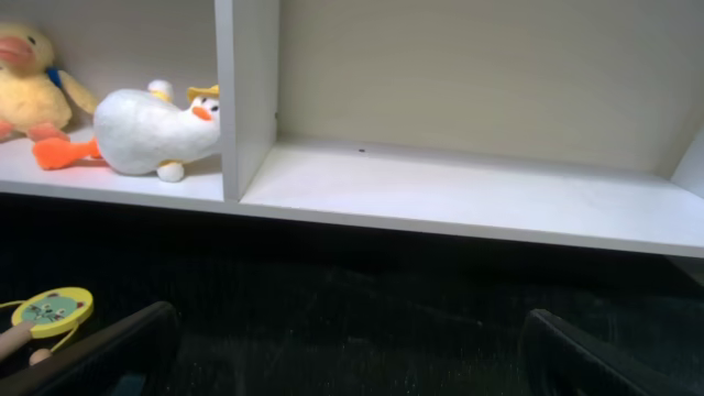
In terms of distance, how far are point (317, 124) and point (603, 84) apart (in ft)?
1.159

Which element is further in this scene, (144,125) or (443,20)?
(443,20)

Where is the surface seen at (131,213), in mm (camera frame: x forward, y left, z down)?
(450, 275, 16)

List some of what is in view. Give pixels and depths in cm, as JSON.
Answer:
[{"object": "white divider", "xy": [248, 99], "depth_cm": 30.2}]

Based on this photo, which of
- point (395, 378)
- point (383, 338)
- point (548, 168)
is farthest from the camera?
point (548, 168)

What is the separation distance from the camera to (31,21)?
1.242 ft

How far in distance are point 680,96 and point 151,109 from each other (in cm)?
59.2

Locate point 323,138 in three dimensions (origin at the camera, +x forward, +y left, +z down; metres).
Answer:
(0.468, 0.034, -0.082)

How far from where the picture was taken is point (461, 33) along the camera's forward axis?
410 millimetres

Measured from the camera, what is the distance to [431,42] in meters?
0.414

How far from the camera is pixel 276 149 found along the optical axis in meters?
0.421

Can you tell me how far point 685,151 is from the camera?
469 millimetres

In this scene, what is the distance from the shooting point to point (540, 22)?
0.404 metres

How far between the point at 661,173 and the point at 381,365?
47.4 centimetres

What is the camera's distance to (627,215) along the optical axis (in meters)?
0.362

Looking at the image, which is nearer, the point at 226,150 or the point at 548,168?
the point at 226,150

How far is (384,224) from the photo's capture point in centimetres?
31.0

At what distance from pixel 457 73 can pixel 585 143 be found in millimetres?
200
